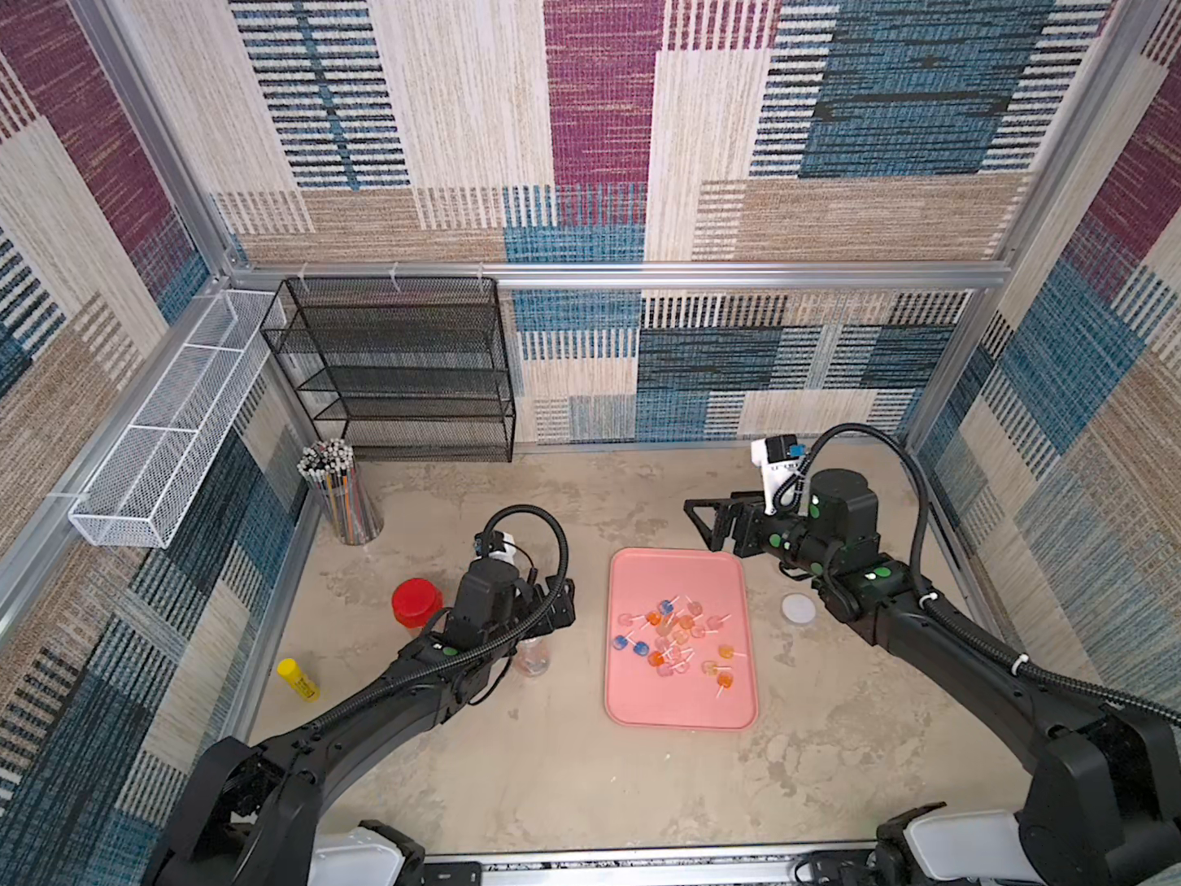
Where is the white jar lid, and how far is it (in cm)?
(795, 608), 99.8 cm
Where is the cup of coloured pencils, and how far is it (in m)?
(332, 464), 0.959 m
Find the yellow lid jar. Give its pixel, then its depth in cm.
(289, 668), 84.6 cm
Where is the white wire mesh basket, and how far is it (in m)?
(221, 351), 0.892 m
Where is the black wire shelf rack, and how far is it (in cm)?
(395, 368), 112.5 cm
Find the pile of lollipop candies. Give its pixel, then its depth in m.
(674, 635), 0.968 m
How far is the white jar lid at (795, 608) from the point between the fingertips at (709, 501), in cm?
29.9
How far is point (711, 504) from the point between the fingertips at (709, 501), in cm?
8.4
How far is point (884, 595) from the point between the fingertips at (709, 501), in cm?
27.5
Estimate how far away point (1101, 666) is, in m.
0.818
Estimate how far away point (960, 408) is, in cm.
111.6
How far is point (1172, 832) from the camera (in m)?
0.435
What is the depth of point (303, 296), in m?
0.960
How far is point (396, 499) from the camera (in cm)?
116.6
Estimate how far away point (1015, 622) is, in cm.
98.9
